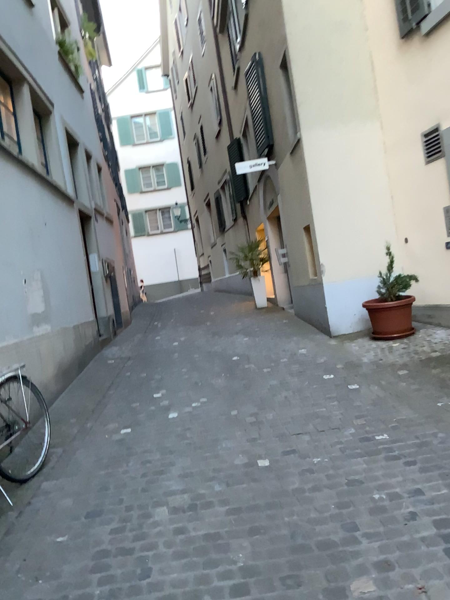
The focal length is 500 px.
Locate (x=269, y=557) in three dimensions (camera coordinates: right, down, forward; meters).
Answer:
(0.20, 1.14, 2.15)

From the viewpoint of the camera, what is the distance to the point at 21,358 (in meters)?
4.45

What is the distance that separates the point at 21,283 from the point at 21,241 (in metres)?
0.40

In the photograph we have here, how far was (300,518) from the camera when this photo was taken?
242 centimetres

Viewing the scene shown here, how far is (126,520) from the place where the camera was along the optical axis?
2.62 m

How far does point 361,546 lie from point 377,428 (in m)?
1.31

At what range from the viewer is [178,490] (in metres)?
2.88

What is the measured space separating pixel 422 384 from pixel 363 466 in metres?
1.52

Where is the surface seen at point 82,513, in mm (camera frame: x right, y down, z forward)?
(-785, 1216, 2758)

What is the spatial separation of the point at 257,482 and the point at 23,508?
4.51 feet

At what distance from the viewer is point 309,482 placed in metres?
2.75

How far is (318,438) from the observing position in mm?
3348

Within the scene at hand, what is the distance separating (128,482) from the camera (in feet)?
10.1

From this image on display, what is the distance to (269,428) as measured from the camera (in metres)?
3.65

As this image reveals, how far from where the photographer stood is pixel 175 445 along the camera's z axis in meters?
3.59

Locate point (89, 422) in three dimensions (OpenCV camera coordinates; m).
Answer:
(-1.20, 1.14, 4.42)
